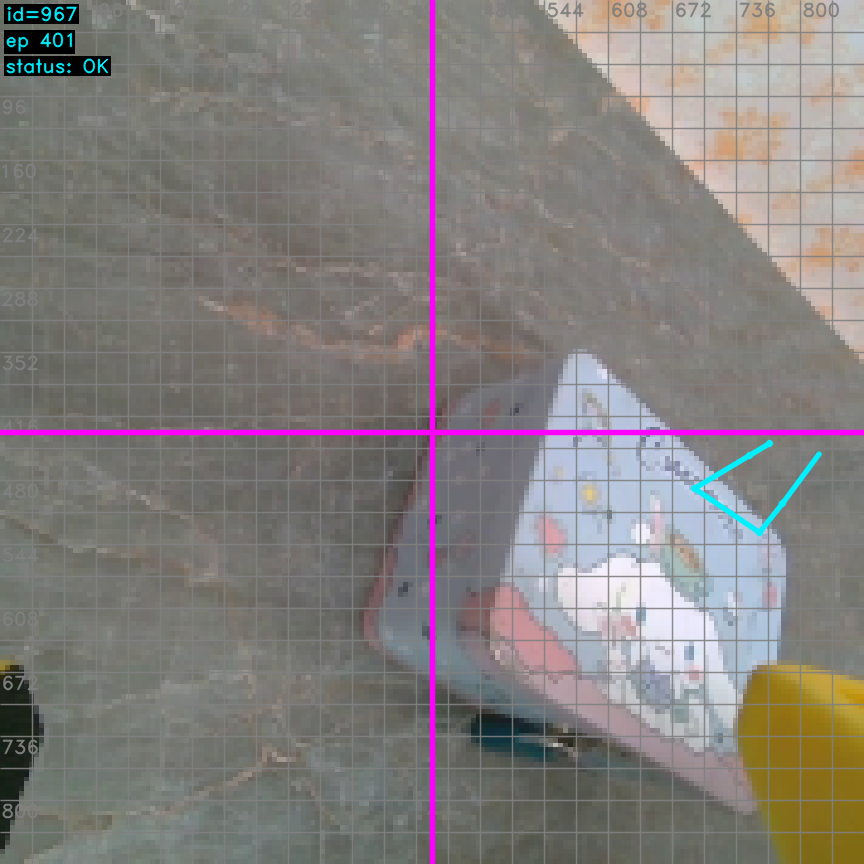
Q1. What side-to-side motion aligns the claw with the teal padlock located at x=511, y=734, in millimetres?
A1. right: 53

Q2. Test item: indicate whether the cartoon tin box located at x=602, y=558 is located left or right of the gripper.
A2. right

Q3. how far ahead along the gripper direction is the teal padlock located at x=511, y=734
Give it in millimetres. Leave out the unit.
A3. 139

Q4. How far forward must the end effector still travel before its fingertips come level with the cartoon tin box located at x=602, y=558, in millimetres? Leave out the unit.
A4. 148

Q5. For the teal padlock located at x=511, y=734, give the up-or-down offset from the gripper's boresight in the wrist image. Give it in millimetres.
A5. down: 166

